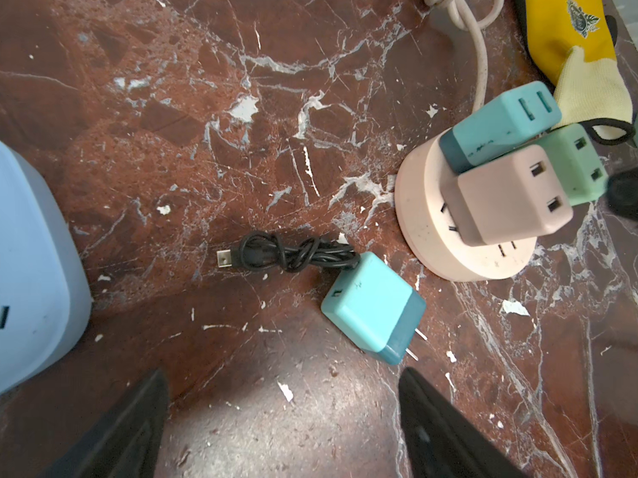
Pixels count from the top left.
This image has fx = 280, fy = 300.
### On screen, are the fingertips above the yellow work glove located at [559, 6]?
nope

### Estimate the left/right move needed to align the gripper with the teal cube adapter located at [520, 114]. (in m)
0.124 metres to the right

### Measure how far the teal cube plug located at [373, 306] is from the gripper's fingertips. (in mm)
76 millimetres

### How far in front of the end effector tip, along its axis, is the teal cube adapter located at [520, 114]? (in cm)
9.4 centimetres

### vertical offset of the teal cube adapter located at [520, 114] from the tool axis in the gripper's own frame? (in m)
0.069 metres up

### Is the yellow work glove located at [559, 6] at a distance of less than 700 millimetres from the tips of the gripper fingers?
yep

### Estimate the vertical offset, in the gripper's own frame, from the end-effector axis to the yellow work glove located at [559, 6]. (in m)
0.141 metres up

